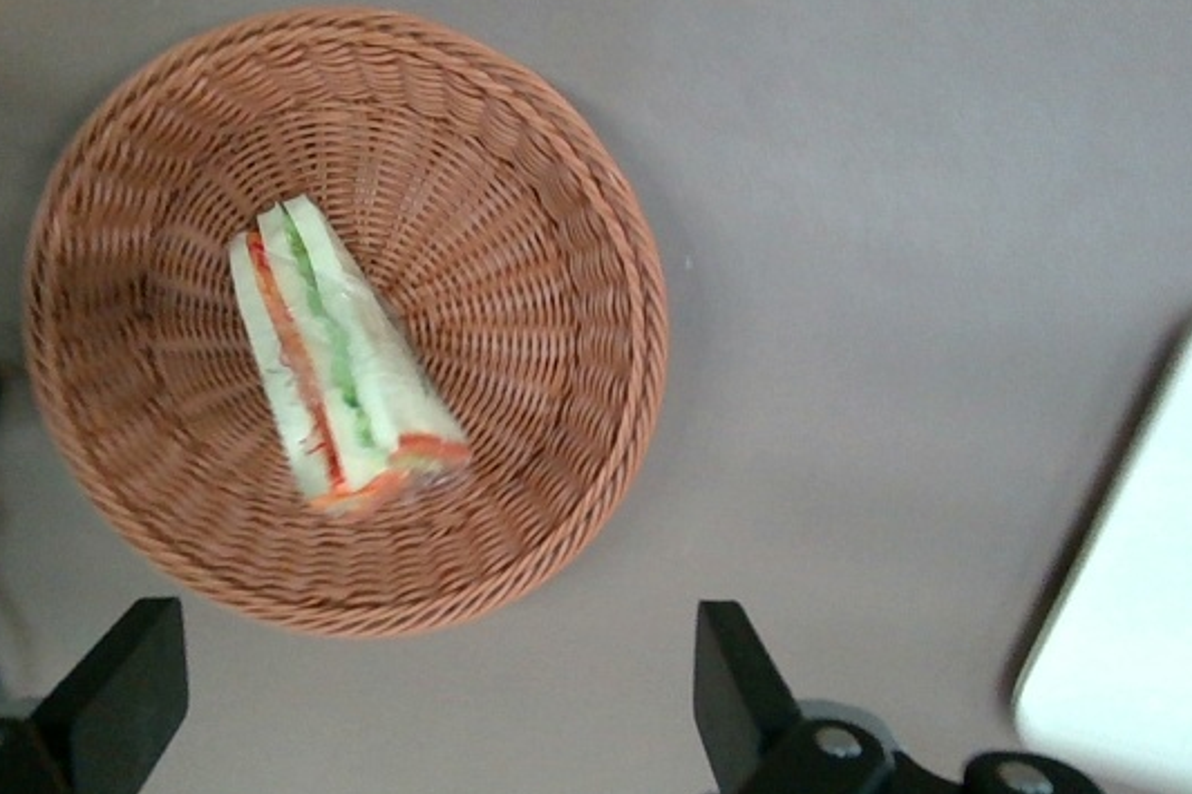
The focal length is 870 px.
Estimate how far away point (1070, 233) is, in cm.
42.3
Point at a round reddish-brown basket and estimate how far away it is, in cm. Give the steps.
Location: (531, 186)
Endpoints: (25, 323), (667, 323)
Apparent span = 667 - 25 = 642 px
Actual span: about 29.0 cm
Distance from the camera = focal length * actual span / apparent span = 870 * 29.0 / 642 = 39.3 cm
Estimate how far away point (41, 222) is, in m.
0.38
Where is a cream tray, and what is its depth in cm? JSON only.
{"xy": [1143, 638], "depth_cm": 46.9}
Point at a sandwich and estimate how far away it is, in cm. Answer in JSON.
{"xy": [341, 363], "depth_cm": 35.0}
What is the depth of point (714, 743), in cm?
13.2
